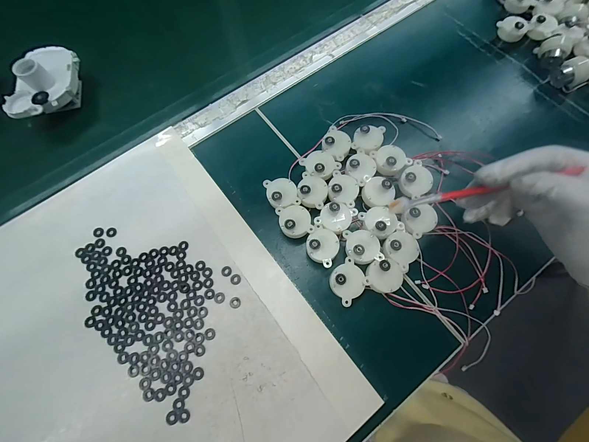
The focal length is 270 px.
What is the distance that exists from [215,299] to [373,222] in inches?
6.98

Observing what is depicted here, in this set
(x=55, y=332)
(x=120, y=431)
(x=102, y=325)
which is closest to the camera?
(x=120, y=431)

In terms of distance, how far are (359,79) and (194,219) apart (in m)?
0.280

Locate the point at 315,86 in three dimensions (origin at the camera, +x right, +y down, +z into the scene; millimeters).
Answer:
(28, -178, 358)

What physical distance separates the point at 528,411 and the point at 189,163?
1246 millimetres

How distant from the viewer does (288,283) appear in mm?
278

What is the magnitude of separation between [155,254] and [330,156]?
8.48 inches

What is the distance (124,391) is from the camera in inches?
9.68

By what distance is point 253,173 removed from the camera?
32.2cm

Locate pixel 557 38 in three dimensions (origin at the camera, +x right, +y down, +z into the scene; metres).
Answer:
(0.328, -0.227, 0.337)

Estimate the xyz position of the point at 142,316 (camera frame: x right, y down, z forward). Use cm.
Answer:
(-15.0, 9.4, 26.8)

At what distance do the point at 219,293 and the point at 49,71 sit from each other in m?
0.339

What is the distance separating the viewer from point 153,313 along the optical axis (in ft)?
0.884

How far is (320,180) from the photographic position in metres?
0.288

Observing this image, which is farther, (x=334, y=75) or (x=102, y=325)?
(x=334, y=75)

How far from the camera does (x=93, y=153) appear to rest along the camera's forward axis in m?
0.341

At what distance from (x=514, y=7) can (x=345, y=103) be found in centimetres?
27.6

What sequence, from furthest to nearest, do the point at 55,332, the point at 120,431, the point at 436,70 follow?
the point at 436,70
the point at 55,332
the point at 120,431

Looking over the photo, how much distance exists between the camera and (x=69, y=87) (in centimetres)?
33.0

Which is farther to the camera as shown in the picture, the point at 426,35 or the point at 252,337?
the point at 426,35

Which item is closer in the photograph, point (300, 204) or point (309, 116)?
point (300, 204)

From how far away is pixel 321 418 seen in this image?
0.790ft

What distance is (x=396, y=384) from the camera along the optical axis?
0.248 meters
